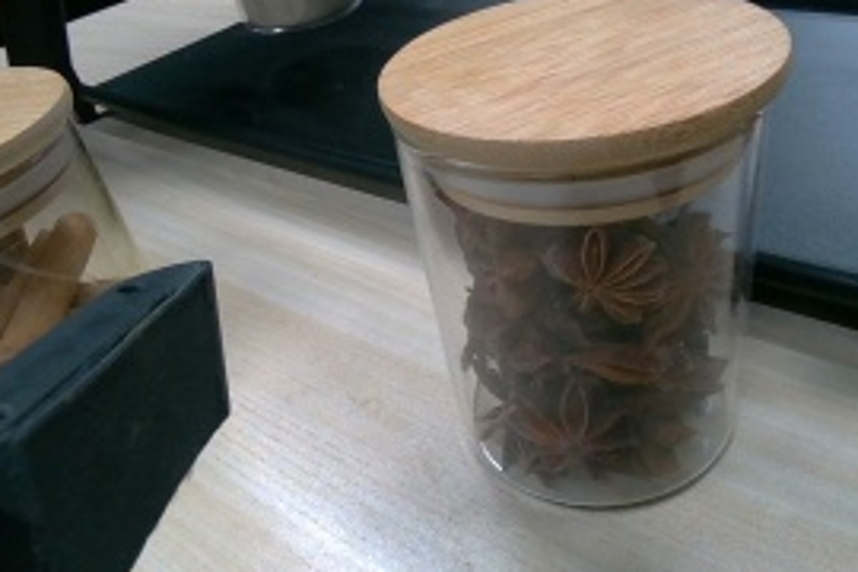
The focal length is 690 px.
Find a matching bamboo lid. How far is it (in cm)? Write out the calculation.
Location: (583, 81)
Edge pixels: (379, 81), (783, 81)
Apparent size = 783 − 379 = 404 px
True size ≈ 7.2 cm
Depth = focal length × true size / apparent size = 690 × 7.2 / 404 = 12.3 cm
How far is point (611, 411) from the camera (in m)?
0.139
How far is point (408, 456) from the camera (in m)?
0.171
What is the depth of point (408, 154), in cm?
12.6
